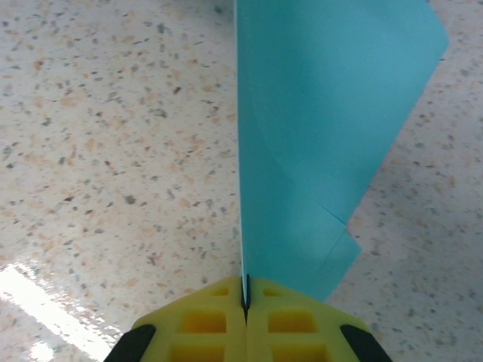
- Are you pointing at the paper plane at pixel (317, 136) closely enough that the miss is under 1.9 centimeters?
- no
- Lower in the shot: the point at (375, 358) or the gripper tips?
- the point at (375, 358)
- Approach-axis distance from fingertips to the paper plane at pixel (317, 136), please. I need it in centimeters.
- ~5.2 centimeters
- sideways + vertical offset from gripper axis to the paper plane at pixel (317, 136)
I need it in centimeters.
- right: 3.0 centimeters, up: 3.6 centimeters
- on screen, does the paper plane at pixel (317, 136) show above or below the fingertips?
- above
